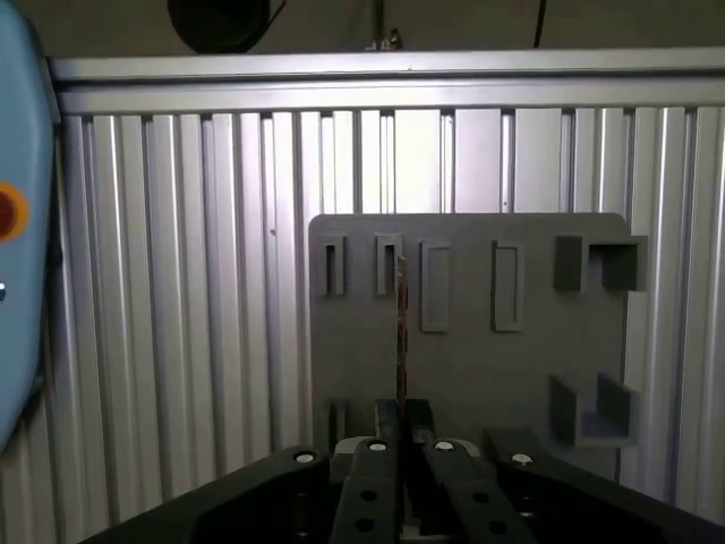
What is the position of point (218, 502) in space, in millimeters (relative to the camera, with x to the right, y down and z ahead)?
(-29, 45, 89)

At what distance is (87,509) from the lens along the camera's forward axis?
12.53 inches

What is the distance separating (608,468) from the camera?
1.001 feet

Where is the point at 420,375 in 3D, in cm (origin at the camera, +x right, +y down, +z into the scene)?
(3.8, 6.6, 29.8)

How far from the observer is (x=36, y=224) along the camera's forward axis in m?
0.271

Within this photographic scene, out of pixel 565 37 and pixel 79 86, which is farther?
pixel 565 37

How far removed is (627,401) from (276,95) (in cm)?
29.1

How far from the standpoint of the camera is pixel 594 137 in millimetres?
290

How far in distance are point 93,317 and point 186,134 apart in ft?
0.462

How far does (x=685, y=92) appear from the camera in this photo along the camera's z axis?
28.7 centimetres

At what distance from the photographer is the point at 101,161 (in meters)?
0.297

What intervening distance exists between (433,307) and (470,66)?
0.517ft

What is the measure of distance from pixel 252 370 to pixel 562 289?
212 mm

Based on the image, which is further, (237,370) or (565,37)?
(565,37)

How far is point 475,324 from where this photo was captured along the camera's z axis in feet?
0.966

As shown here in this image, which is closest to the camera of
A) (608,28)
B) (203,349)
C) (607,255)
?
(607,255)

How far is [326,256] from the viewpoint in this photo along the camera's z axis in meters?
0.283

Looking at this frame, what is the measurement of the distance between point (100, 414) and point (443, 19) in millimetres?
1088

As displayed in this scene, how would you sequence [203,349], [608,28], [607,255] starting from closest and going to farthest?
[607,255] → [203,349] → [608,28]

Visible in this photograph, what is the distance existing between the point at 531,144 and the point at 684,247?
0.409ft

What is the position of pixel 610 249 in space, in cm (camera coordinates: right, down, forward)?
(15.5, -1.7, 28.0)

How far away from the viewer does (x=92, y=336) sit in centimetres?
30.7

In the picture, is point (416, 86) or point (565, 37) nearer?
point (416, 86)
